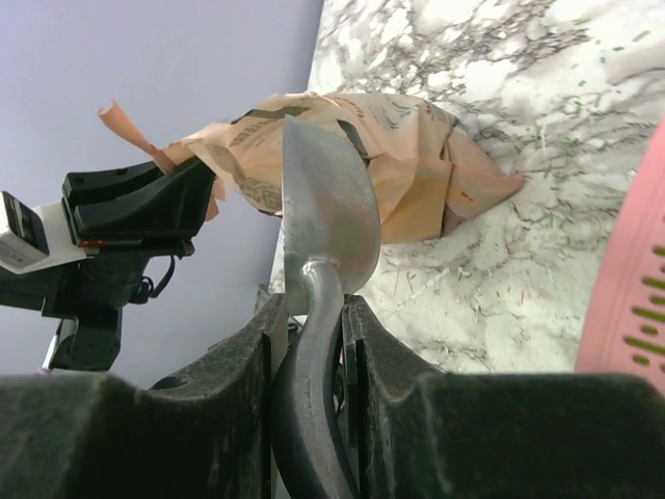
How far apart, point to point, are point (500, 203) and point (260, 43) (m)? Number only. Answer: 0.586
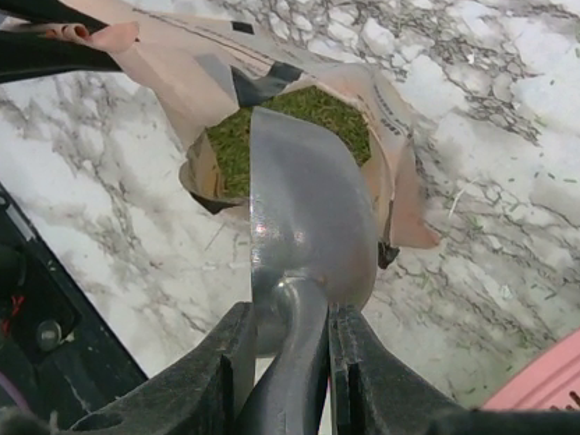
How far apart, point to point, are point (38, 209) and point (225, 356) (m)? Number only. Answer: 0.548
